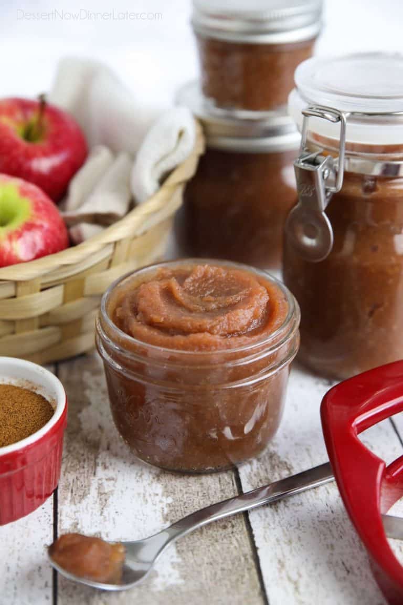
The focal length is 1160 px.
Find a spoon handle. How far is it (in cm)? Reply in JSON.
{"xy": [253, 500], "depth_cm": 49.6}
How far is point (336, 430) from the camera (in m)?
0.494
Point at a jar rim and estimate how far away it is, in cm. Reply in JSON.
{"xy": [208, 353], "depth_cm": 48.7}
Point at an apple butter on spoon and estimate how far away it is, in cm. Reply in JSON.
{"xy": [88, 557], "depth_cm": 45.6}
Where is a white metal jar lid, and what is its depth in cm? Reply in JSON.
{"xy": [240, 124], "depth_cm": 64.0}
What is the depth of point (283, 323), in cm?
51.3
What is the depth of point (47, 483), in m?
0.495
